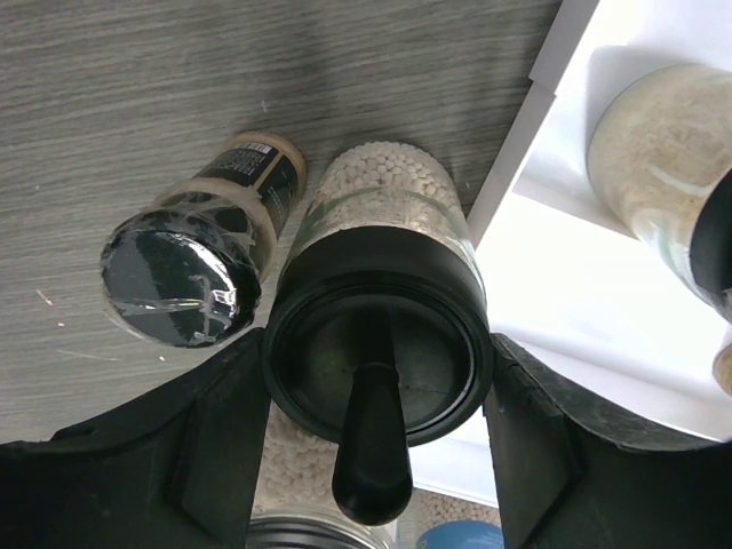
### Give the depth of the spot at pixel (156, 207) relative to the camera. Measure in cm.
13.2 cm

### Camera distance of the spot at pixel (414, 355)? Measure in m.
0.125 m

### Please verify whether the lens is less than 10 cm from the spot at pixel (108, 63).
Nope

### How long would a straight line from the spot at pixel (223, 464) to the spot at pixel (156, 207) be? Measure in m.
0.070 m

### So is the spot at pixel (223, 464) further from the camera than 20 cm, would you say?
Nope

